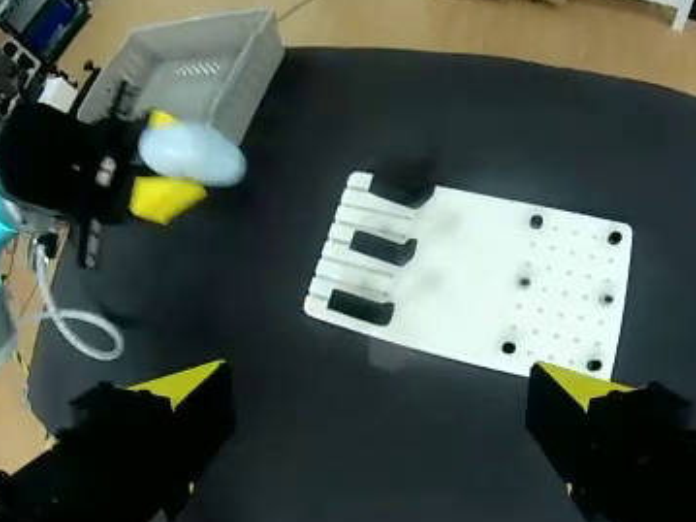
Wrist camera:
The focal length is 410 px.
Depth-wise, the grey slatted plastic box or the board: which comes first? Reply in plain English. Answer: The nearer one is the board.
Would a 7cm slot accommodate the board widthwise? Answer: no
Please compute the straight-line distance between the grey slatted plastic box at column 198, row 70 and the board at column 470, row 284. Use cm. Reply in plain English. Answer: 54.5cm or so.
